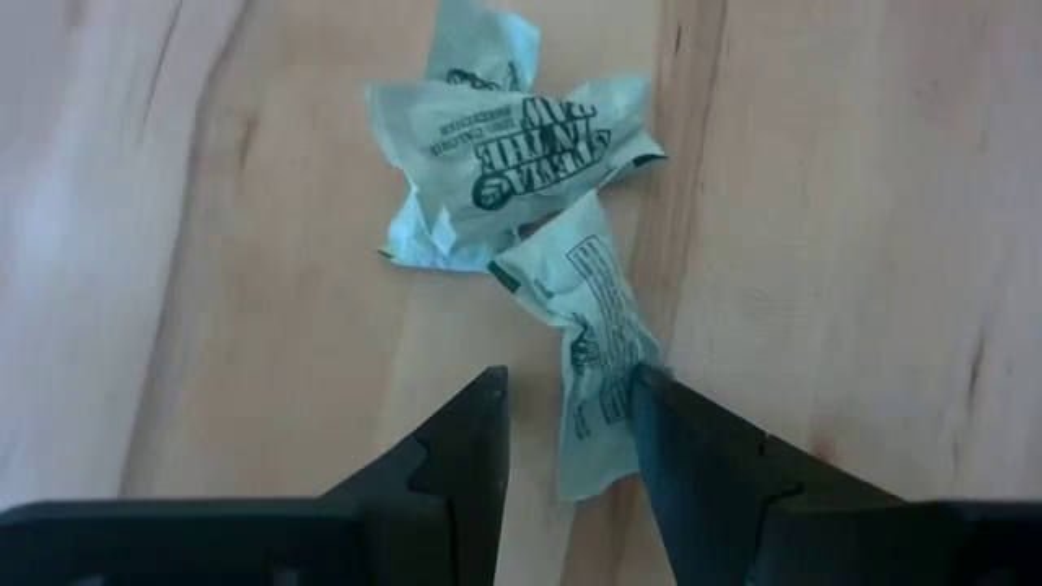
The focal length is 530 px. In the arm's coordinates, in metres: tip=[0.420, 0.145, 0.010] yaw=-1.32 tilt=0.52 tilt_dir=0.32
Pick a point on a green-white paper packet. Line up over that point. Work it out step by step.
Green-white paper packet: at (559, 271)
Spot straight below the gripper: (574, 389)
Offset right in the image ≈ -0.003 m
Offset up in the image ≈ 0.021 m
Image right, in the arm's axes = (cos(yaw), sin(yaw)) = (cos(-1.32), sin(-1.32)) = (0.248, -0.969)
Image up, in the arm's axes = (-sin(yaw), cos(yaw)) = (0.969, 0.248)
Move = offset right × image right + offset up × image up = -0.003 × (0.248, -0.969) + 0.021 × (0.969, 0.248) = (0.020, 0.008) m
Target = tip + move = (0.420, 0.145) + (0.020, 0.008) = (0.440, 0.153) m
Distance to move = √(0.020² + 0.008²) = 0.022 m
Lined up before the move (within 0.02 m)? 0.022 ≥ 0.02, so no
